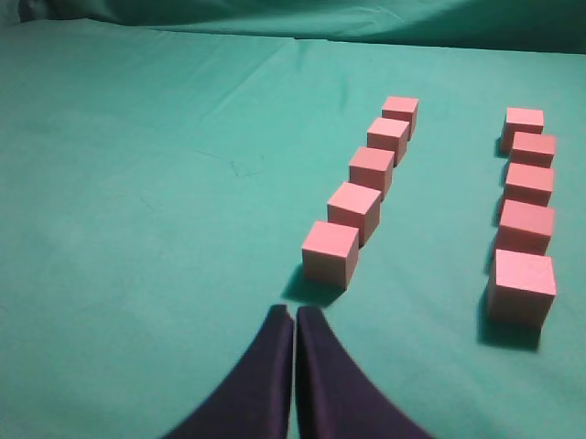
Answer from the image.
Q1. How much is the distance from the spot at pixel (494, 308) to the desk at (136, 228)? Report lengths in millimetres. Answer in JSON.
A1. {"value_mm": 253}

Q2. how far is it the spot at pixel (190, 332) to the spot at pixel (200, 311)
Report lengths in millimetres. Answer in JSON.
A2. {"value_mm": 15}

Q3. Find the depth of the desk at (136, 228). Report lengths in millimetres. Answer in JSON.
A3. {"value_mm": 345}

Q4. Depth order question: does the spot at pixel (47, 236) come after the spot at pixel (227, 147) going away from the camera? Answer in JSON.
A4. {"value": false}

Q5. What's farther from the viewpoint: the spot at pixel (441, 416) or the spot at pixel (179, 336)? Answer in JSON.
A5. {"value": "spot at pixel (179, 336)"}

Q6. Quick sanity check: the spot at pixel (190, 332) more than 130 mm out from the camera? Answer in JSON.
A6. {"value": true}

Q7. How far does the camera sit from the spot at pixel (494, 308)? Report lengths in millimetres. Answer in JSON.
A7. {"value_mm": 252}

Q8. How far is it from the spot at pixel (47, 236) over to the spot at pixel (179, 336)? Report lengths in millimetres. Answer in JSON.
A8. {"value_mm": 155}

